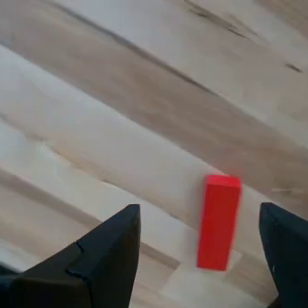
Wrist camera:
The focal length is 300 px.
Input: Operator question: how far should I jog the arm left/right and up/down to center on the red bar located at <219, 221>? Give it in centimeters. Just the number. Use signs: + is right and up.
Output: [2.2, -6.0]
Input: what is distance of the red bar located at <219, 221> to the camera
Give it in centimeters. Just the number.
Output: 21.6
